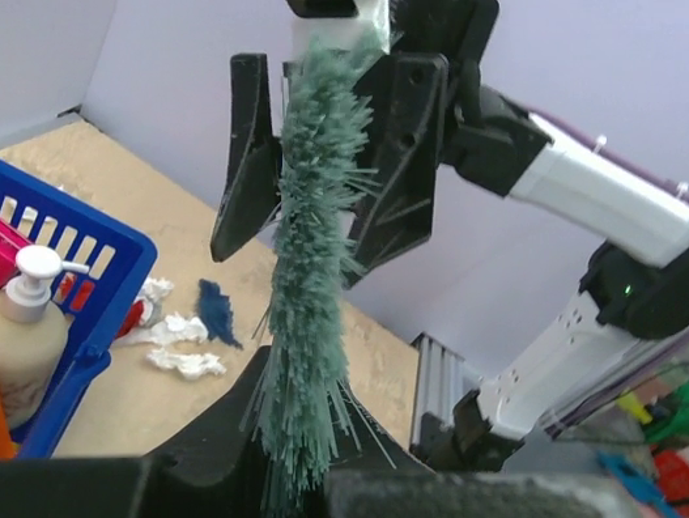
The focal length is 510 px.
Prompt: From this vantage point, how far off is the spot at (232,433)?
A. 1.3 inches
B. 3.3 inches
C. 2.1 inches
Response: B. 3.3 inches

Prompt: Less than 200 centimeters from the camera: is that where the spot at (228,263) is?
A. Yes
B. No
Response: A. Yes

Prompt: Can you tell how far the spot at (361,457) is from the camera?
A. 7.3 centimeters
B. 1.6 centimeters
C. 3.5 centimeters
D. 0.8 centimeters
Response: A. 7.3 centimeters

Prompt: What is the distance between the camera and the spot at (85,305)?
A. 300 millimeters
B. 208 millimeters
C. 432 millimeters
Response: C. 432 millimeters

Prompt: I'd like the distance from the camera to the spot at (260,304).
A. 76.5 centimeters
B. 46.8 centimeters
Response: A. 76.5 centimeters

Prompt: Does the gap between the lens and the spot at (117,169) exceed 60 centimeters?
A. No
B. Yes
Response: B. Yes

